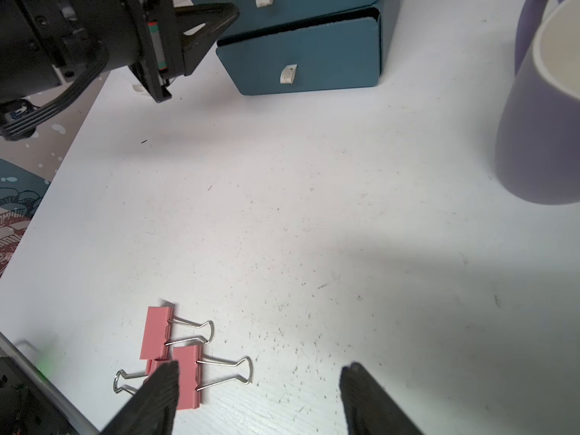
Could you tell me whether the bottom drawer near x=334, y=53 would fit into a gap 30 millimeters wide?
no

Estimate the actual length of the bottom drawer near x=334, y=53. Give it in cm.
I make the bottom drawer near x=334, y=53 about 18.1 centimeters.

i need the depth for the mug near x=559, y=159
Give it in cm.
That's 14.3 centimeters.

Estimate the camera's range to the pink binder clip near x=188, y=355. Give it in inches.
That's 10.0 inches.

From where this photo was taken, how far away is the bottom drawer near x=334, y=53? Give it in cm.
Somewhere near 26.3 centimeters.

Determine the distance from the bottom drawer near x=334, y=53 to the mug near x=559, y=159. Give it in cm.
~19.8 centimeters

